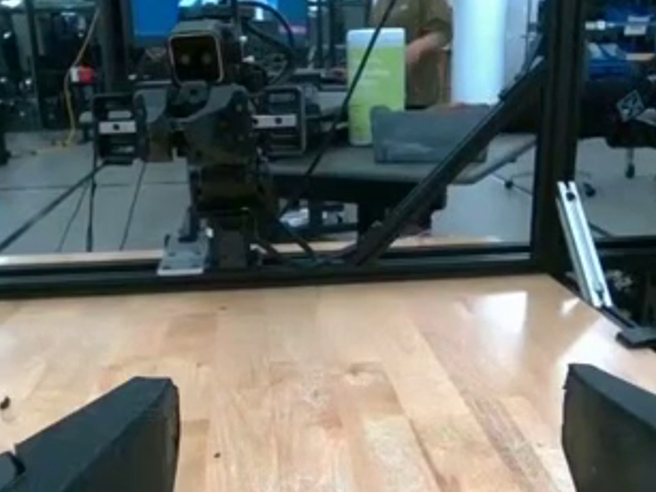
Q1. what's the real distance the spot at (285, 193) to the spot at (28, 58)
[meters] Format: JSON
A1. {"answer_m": 4.620}

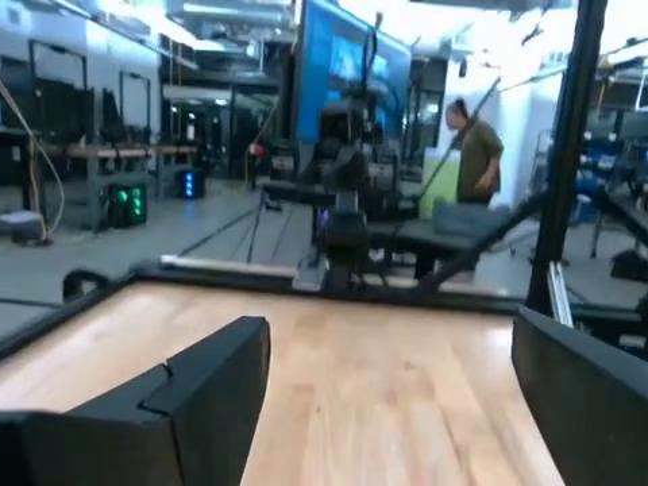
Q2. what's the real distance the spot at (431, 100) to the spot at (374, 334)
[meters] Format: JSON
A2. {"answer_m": 4.277}

